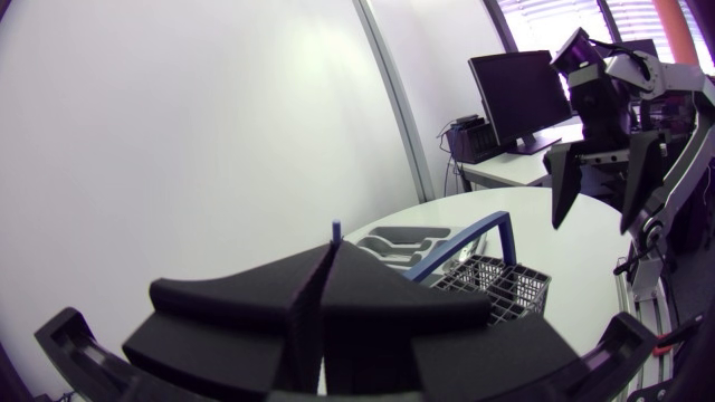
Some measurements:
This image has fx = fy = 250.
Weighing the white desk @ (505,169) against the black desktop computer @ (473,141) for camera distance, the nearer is the white desk.
